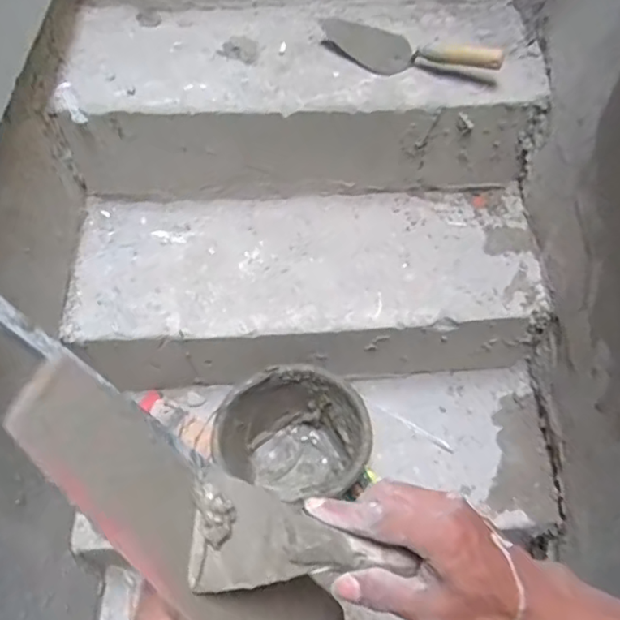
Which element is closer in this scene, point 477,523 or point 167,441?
point 477,523

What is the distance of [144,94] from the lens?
3.248 feet

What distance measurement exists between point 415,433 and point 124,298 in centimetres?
56.5

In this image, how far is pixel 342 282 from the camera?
102.0 centimetres

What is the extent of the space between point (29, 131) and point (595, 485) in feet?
3.134

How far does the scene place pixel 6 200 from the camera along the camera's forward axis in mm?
804

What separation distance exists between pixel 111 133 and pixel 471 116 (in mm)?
604

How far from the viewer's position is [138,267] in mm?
1039

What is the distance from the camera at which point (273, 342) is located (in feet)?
3.510

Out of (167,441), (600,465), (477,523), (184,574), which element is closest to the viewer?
(184,574)

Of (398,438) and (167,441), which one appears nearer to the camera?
(167,441)

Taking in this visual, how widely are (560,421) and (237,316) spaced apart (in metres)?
0.558

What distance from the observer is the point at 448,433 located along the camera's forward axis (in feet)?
3.543

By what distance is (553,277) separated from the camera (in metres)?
0.975

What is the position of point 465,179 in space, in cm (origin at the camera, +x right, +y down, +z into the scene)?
(28.8, -24.1, 110.8)

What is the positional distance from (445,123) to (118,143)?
555 millimetres

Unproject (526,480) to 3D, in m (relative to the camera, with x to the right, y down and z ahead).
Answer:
(0.365, 0.287, 1.009)

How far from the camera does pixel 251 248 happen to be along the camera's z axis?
3.519ft

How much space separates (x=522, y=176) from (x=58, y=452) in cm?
99.7

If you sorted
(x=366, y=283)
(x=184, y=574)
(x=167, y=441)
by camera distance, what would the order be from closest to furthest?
(x=184, y=574), (x=167, y=441), (x=366, y=283)

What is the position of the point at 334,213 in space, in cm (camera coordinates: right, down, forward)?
(4.5, -17.6, 108.8)

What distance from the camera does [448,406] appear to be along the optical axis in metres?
1.106

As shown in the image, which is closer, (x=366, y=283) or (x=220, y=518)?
(x=220, y=518)
